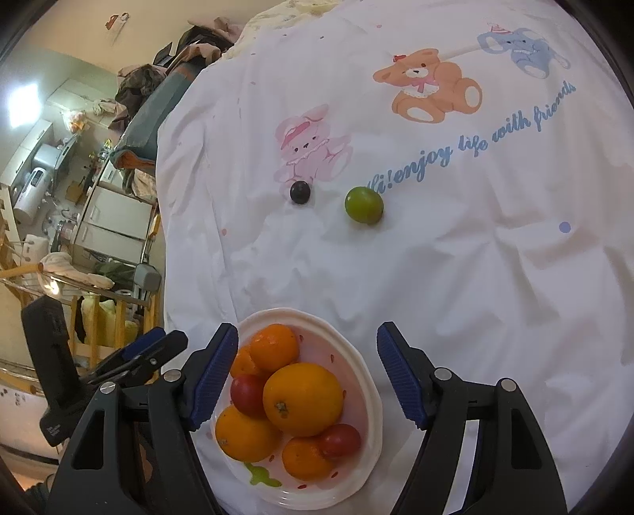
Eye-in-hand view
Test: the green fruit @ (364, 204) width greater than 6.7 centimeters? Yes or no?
No.
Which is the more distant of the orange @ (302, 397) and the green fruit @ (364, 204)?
When the orange @ (302, 397) and the green fruit @ (364, 204) are compared by camera distance, the farther is the green fruit.
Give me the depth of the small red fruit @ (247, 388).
The image puts the small red fruit @ (247, 388) at a depth of 18.1 centimeters.
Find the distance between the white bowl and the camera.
The camera sees the white bowl at a depth of 19.4 centimeters.
